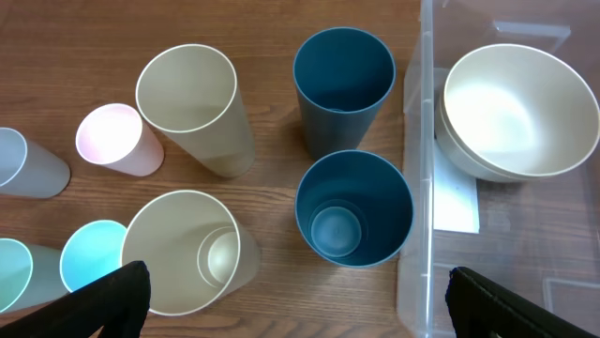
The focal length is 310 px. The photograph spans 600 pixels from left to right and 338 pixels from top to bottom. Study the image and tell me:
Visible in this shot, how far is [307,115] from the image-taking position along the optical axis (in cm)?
29.4

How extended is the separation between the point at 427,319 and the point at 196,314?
0.873ft

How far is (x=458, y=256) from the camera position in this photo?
1.223 feet

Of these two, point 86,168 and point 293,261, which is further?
point 86,168

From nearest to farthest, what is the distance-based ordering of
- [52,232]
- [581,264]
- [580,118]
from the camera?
[580,118] → [581,264] → [52,232]

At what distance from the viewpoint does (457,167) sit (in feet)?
1.294

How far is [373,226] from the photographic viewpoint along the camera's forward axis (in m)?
0.345

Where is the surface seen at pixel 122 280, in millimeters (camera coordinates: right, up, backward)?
(-48, -30, -81)

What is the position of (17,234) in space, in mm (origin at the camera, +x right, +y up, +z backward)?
(-377, -85, -399)

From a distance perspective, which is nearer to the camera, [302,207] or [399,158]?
[302,207]

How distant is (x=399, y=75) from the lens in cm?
45.6

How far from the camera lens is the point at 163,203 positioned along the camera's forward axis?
0.242m

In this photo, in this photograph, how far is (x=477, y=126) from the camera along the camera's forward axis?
402 millimetres

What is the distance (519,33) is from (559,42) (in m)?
0.051

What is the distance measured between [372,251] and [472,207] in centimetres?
18.9

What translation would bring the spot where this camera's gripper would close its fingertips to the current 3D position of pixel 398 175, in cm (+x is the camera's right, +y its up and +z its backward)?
(7.6, 3.0, -14.1)

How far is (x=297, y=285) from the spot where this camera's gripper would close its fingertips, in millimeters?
294

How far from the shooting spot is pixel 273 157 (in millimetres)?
422

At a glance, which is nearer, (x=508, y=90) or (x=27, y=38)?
(x=508, y=90)

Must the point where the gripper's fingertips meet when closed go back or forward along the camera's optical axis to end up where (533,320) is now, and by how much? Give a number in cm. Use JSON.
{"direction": "back", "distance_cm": 3.3}

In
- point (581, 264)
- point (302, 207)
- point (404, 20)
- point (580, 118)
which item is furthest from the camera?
point (404, 20)

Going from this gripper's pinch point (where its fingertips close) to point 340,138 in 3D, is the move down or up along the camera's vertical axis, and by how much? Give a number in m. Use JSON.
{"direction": "up", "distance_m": 0.067}

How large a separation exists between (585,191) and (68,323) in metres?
0.534

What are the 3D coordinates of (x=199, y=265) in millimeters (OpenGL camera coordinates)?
(-125, -116, -369)

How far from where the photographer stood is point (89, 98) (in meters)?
0.460

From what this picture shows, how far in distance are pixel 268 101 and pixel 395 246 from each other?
296mm

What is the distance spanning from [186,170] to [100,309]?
36.6 centimetres
